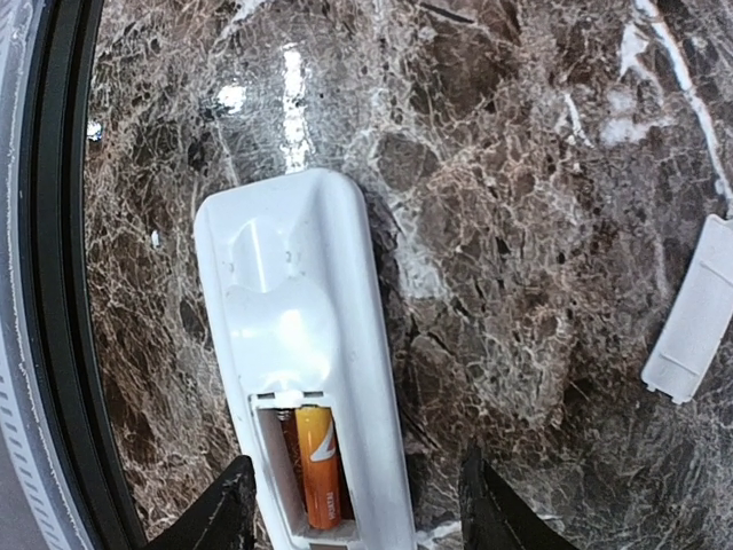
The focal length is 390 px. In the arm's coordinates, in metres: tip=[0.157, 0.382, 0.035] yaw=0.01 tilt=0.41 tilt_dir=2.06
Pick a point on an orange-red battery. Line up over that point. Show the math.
Orange-red battery: at (316, 434)
Going straight down, the gripper lands at: (359, 469)
Offset right in the picture ≈ -0.012 m
Offset up in the picture ≈ 0.010 m
Picture right, in the arm's axes = (cos(yaw), sin(yaw)) = (cos(0.01), sin(0.01)) = (1.000, 0.010)
Picture up, in the arm's axes = (-sin(yaw), cos(yaw)) = (-0.010, 1.000)
Move = offset right * picture right + offset up * picture up = -0.012 * (1.000, 0.010) + 0.010 * (-0.010, 1.000) = (-0.012, 0.010) m
New position = tip + move = (0.157, 0.382) + (-0.012, 0.010) = (0.145, 0.392) m
Distance to move = sqrt((-0.012)^2 + 0.010^2) = 0.016 m
Already lined up (within 0.02 m)? 0.016 < 0.02, so yes
